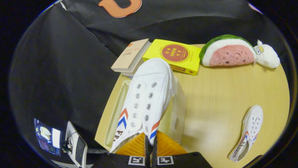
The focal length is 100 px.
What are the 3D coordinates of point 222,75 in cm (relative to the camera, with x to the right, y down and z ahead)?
(31.9, -4.7, 33.4)

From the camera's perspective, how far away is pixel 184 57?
40.1 centimetres

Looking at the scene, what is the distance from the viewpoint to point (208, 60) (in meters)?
0.34

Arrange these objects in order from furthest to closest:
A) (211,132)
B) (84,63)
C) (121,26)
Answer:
1. (84,63)
2. (121,26)
3. (211,132)

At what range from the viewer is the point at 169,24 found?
500 mm

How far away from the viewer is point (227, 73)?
323 millimetres

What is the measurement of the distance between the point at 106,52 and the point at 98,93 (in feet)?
1.49

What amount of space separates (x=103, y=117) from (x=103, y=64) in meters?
0.57

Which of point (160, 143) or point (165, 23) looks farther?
point (165, 23)

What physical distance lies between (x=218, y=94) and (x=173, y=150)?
33.4 cm

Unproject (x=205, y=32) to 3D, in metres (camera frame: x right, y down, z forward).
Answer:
(0.346, -0.376, 0.442)

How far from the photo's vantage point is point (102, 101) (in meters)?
0.88

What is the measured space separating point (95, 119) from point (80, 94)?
0.35 metres

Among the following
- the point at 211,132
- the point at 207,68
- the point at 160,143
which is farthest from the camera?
the point at 207,68

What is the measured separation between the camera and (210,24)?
37.1cm

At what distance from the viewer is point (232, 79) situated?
29.7cm

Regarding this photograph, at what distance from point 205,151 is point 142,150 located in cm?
27.8

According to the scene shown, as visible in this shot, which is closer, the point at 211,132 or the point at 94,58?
the point at 211,132

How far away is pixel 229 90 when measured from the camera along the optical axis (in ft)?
0.93

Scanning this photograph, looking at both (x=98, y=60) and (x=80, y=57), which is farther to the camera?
(x=98, y=60)

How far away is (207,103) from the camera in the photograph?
0.31m

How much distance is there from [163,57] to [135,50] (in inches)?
7.72

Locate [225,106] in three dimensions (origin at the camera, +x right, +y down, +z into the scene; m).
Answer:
(0.275, 0.088, 0.261)
